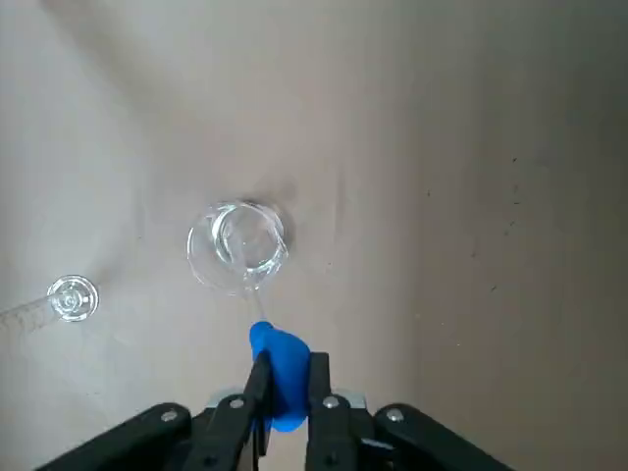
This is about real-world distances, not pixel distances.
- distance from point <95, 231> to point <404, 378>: 44.7 centimetres
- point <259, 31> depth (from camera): 46.1 centimetres
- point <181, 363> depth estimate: 49.7 centimetres
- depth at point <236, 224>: 47.9 centimetres
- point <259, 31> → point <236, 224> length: 23.7 centimetres
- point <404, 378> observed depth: 51.6 centimetres
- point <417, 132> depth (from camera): 48.4 centimetres
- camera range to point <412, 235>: 49.7 centimetres
